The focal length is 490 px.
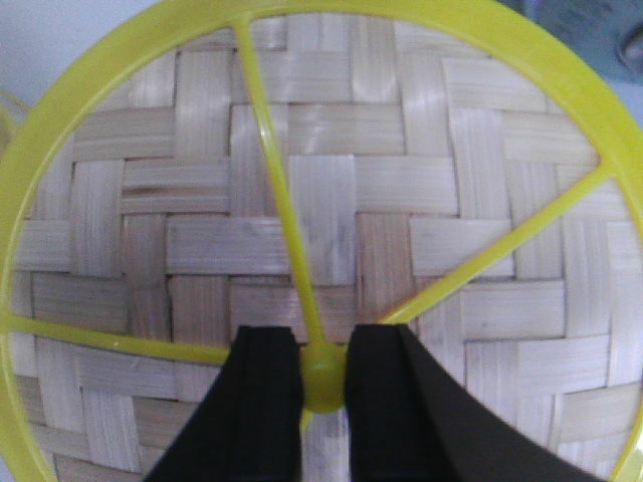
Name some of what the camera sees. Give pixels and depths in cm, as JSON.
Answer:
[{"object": "lid", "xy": [333, 231], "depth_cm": 13.2}]

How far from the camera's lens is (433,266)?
0.134m

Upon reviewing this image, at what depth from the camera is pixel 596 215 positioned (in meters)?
0.139

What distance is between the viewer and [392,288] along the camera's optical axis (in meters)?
0.132

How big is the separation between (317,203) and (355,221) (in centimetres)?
1.1

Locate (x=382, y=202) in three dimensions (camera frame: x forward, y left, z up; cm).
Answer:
(13.3, -1.7, 0.7)

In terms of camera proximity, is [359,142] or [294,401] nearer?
[294,401]

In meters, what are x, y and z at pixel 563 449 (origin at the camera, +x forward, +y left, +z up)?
(0.133, -0.065, -0.059)

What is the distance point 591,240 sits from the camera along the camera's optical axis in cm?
13.8

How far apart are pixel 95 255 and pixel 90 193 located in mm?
17

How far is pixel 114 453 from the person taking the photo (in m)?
0.134

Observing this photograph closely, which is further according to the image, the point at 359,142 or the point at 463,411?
the point at 359,142

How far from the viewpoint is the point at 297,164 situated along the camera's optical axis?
5.19 inches

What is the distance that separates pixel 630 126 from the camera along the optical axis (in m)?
0.140

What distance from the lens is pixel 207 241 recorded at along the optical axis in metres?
0.129

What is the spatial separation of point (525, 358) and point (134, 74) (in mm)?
132
